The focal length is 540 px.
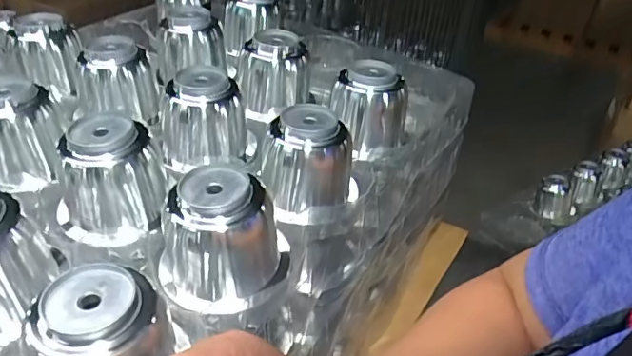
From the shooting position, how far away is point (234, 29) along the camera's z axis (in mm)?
698

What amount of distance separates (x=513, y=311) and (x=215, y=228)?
188 millimetres

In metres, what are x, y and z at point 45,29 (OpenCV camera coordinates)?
(-0.279, -0.154, 0.555)

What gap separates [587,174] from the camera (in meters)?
1.252

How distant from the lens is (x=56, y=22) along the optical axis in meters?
0.560

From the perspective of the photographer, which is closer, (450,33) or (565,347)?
(565,347)

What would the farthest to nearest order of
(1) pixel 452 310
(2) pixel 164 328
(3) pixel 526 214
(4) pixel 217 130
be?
(3) pixel 526 214 > (4) pixel 217 130 > (1) pixel 452 310 > (2) pixel 164 328

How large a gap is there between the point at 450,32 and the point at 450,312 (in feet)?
8.323

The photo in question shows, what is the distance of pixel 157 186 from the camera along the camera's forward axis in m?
0.419

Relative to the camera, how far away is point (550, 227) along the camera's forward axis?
1.207 m

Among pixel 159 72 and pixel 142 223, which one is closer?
pixel 142 223

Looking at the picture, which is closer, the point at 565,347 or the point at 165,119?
the point at 565,347

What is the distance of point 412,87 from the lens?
2.183 feet

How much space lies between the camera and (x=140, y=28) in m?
0.729

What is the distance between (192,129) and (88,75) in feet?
0.397

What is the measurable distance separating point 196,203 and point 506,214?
1022 millimetres

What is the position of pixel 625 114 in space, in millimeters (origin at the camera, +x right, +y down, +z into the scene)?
(990, -202, 1720)

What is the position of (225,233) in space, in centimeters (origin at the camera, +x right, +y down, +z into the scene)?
(-5.5, 3.4, 32.8)

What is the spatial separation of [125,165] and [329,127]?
153 mm

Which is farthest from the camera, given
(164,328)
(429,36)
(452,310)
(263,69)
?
(429,36)

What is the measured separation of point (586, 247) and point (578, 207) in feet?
3.499

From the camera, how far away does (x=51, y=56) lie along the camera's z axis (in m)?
0.558

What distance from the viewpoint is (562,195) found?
1211 mm
